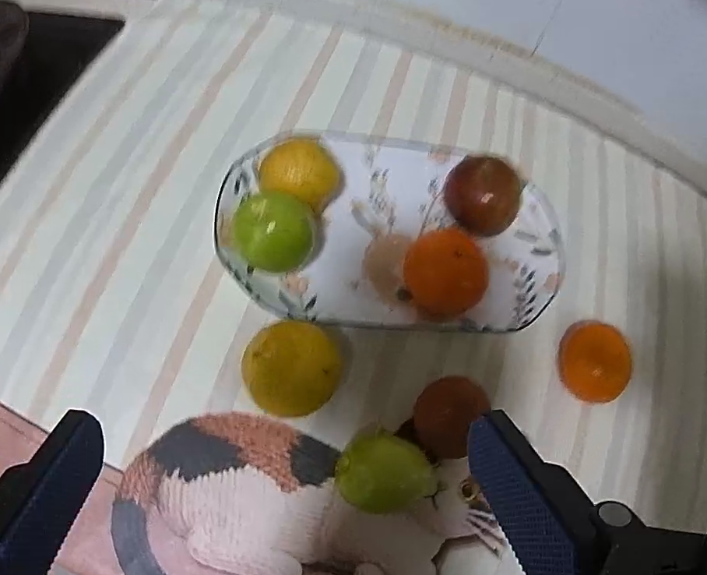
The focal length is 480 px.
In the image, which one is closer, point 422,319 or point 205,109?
point 422,319

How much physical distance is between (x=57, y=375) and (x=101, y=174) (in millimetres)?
175

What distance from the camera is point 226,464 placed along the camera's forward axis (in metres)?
0.298

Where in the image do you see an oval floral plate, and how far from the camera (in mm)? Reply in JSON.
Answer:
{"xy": [545, 255], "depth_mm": 377}

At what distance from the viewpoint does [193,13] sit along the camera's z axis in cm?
45.0

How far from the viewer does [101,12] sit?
43.4 cm

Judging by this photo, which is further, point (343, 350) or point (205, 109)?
point (205, 109)

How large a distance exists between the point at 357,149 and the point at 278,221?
12.1cm

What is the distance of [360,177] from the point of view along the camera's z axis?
1.269 feet

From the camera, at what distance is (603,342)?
33.2 centimetres

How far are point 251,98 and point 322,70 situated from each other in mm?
81

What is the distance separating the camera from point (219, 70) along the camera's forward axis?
1.382ft

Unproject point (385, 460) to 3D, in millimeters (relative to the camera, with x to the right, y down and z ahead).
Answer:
(21, 103, 273)

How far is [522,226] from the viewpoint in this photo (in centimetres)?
39.4

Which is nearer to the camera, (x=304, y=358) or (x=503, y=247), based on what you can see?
(x=304, y=358)

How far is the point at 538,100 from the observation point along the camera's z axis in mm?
478

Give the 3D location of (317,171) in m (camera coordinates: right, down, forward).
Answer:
(-0.024, -0.082, 0.328)
